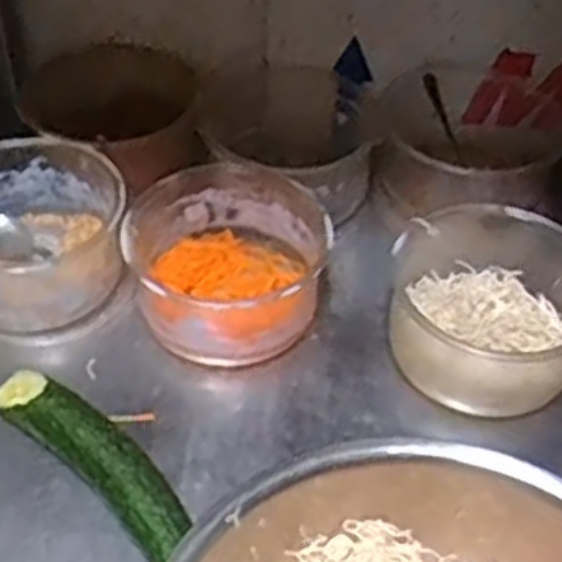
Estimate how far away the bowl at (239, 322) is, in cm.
88.4
